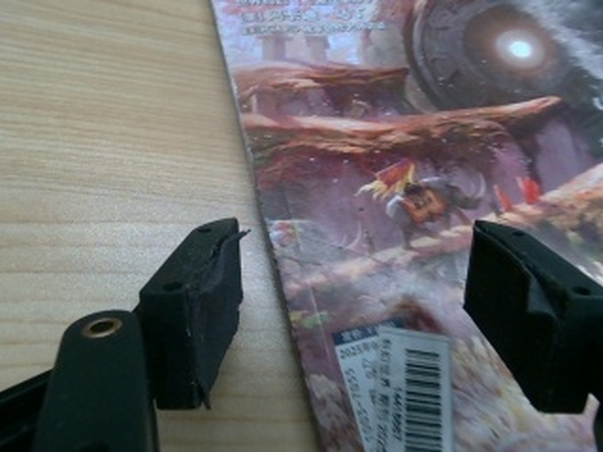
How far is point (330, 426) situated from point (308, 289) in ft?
0.119

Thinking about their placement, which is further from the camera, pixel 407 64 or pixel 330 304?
pixel 407 64

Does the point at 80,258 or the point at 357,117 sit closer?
the point at 80,258

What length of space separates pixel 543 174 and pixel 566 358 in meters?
0.094

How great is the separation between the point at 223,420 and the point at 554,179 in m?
0.132

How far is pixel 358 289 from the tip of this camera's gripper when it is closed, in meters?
0.013

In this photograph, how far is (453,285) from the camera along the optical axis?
118mm

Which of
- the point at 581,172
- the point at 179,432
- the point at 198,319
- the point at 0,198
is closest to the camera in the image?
the point at 198,319

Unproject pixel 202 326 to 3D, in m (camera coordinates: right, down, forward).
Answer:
(-0.017, 0.018, 0.072)

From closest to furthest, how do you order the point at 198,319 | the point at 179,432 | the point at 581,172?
the point at 198,319 < the point at 179,432 < the point at 581,172

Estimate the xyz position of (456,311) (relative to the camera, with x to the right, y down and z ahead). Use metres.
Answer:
(0.042, 0.023, 0.109)

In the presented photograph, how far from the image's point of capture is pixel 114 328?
6.6 cm

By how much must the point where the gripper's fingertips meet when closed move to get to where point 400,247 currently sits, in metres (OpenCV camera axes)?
(0.017, -0.001, 0.013)

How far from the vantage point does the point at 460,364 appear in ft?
0.356

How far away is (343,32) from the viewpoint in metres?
0.163

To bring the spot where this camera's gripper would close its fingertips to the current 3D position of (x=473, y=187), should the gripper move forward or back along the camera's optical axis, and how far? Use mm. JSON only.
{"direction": "forward", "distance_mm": 23}

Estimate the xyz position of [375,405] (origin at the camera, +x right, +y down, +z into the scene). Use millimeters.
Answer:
(19, 46, 103)

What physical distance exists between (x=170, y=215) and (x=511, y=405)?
0.106 metres

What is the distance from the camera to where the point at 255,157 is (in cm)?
13.4

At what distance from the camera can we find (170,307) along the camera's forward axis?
0.221 ft

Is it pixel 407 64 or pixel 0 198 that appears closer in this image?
pixel 0 198

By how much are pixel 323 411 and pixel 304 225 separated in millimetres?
53

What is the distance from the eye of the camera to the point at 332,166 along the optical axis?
5.24 inches

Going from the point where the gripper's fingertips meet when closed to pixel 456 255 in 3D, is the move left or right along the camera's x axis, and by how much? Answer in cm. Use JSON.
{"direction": "right", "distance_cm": 3.5}

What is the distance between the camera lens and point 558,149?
147 mm

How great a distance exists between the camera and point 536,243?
83 millimetres

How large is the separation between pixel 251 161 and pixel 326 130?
0.028m
